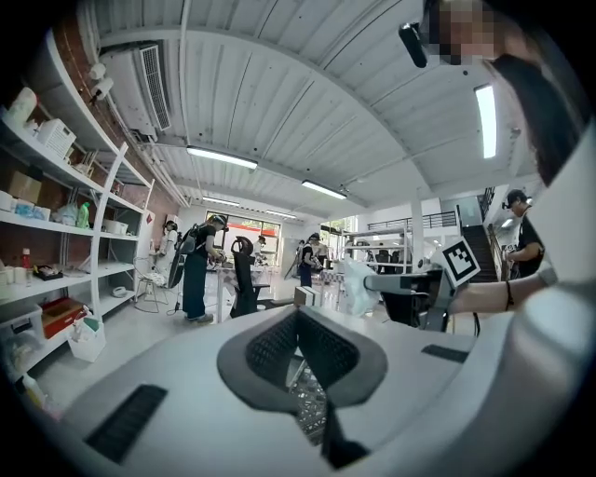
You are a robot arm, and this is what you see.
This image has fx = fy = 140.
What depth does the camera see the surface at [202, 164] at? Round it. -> 2.7 m.
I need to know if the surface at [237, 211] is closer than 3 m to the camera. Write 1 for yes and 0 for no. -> 0
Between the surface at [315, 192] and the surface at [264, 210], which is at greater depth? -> The surface at [264, 210].
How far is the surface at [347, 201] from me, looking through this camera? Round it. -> 4.1 m.
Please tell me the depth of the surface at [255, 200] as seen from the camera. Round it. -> 4.3 m.
